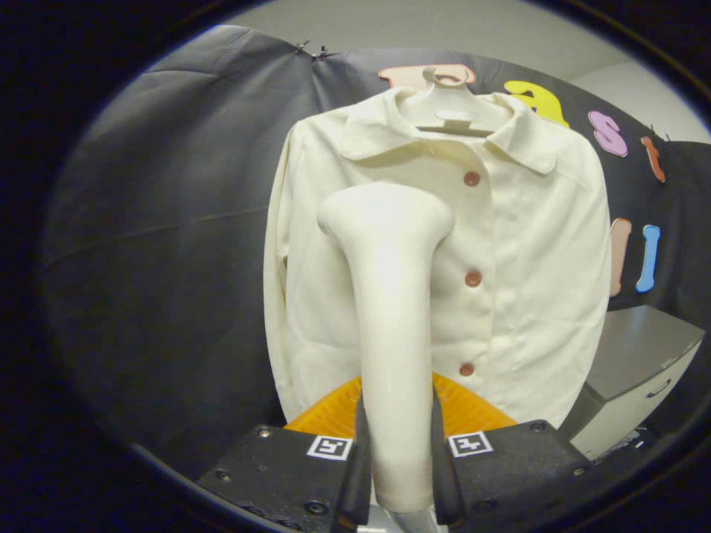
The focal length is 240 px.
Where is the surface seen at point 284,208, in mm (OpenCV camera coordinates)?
(-79, -72, 250)

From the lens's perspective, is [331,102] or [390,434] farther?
[331,102]

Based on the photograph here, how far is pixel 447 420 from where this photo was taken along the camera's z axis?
73mm

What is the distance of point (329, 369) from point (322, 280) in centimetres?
10.3

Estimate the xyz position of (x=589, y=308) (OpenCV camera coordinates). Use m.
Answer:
(0.239, 0.049, 0.160)

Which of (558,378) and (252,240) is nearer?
(558,378)

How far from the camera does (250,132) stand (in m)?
0.391

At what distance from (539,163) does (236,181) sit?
45.6 centimetres

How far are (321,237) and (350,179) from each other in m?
0.068

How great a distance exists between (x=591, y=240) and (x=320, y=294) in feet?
0.935

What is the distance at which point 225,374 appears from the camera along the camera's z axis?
33.6 centimetres

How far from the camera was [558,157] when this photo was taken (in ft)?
0.532

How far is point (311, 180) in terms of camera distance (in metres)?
0.230

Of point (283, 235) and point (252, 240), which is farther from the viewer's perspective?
point (252, 240)

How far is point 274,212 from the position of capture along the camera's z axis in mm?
259

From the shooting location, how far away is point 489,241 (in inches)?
7.38

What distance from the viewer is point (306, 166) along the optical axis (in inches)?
9.22
